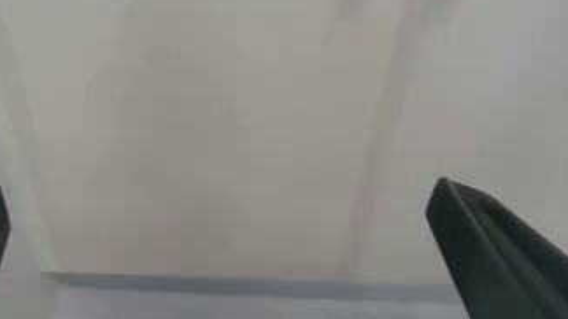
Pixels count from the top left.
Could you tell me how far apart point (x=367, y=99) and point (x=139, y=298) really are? Roughly 48.6cm.
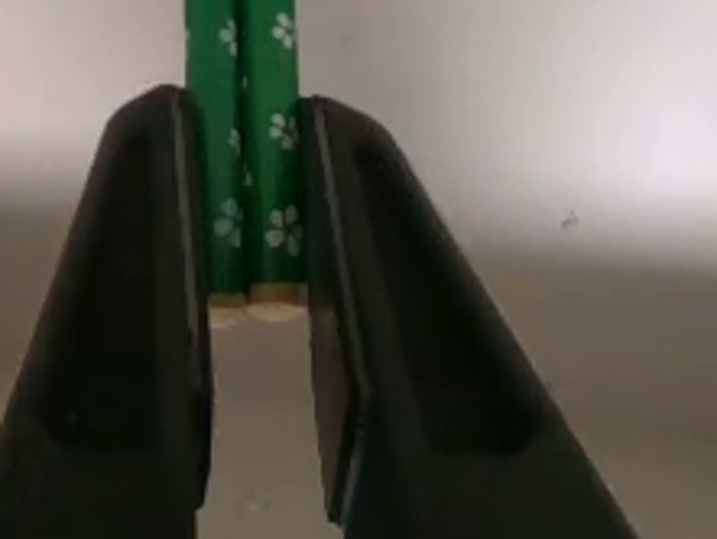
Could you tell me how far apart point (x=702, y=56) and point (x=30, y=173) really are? Roughly 20.1cm.
